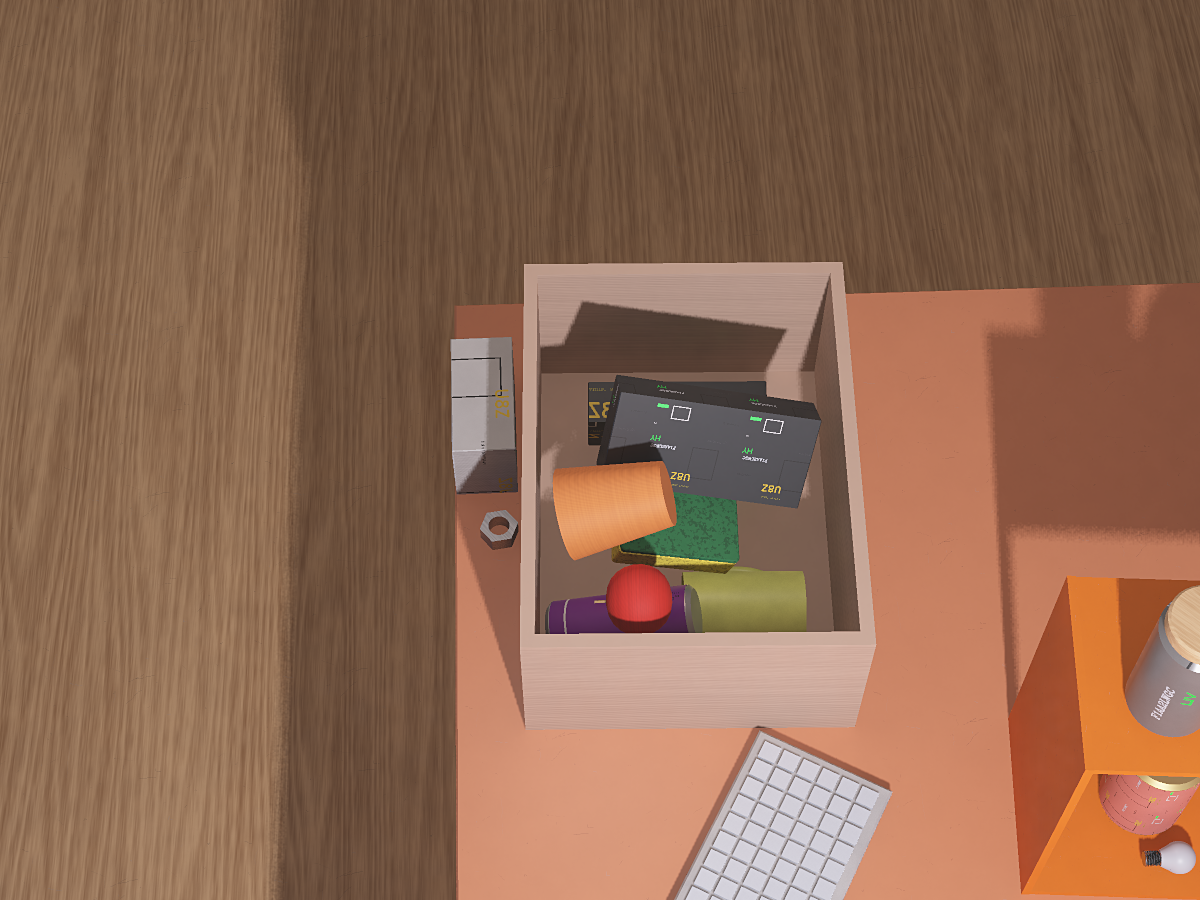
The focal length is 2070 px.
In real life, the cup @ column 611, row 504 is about 0.10 meters long.
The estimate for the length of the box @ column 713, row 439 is 0.19 meters.
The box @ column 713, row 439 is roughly 0.10 meters across.
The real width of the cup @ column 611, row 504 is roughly 0.07 meters.
